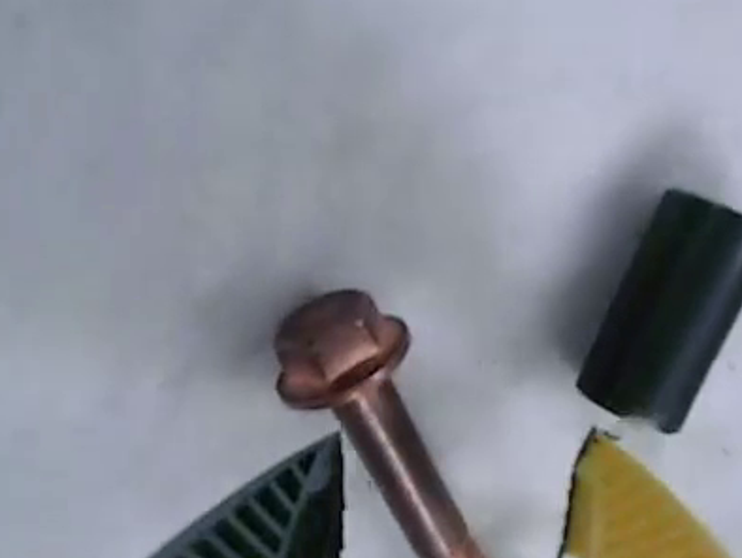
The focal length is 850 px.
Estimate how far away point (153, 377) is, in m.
0.133
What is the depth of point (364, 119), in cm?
13.0
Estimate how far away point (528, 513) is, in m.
0.154
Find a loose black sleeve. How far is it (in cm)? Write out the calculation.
Position in the image: (677, 310)
Opposite edges: (620, 415), (725, 206)
Apparent size = √((725 - 620)² + (415 - 206)²) = 234 px
Actual size ≈ 3.6 cm
Depth = focal length · actual size / apparent size = 850 · 3.6 / 234 = 13.1 cm
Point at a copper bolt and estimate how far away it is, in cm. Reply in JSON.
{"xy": [398, 477], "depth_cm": 13.4}
